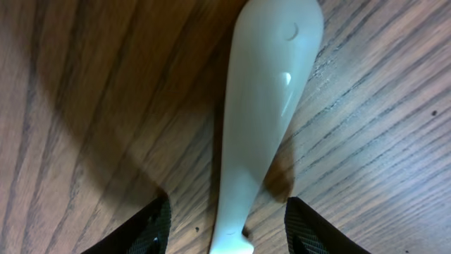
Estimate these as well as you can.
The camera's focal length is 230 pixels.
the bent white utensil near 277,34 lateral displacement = Right 14 millimeters
